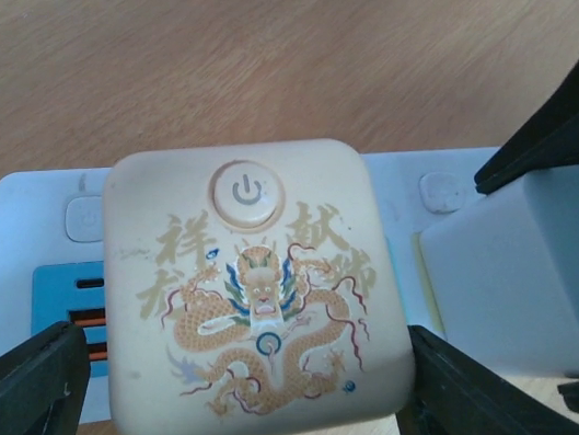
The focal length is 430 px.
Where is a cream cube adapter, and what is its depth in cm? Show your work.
Location: (255, 319)
Edges: (107, 307), (396, 285)
Size in the image = √((396 - 107)² + (307 - 285)²) = 290 px
Real size ≈ 5.4 cm
Distance = focal length × real size / size in the image = 430 × 5.4 / 290 = 8.0 cm
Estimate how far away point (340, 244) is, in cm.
8.3
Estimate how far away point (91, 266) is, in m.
0.131
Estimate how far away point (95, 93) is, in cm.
18.5
